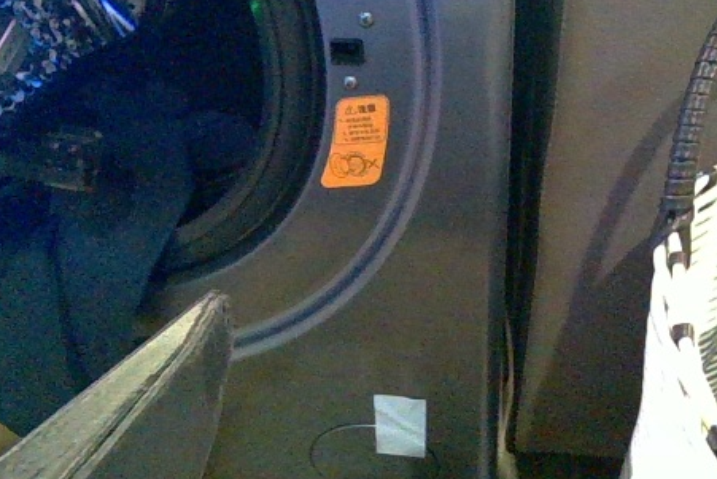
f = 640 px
From the image, the width of the orange sticker is estimated at 1.3 in.
By my estimate, the washing machine is 13.8 in from the camera.
Measured from the camera, the orange sticker is 14.7 in away.
The distance between the lens and the clothes is 17.4 in.
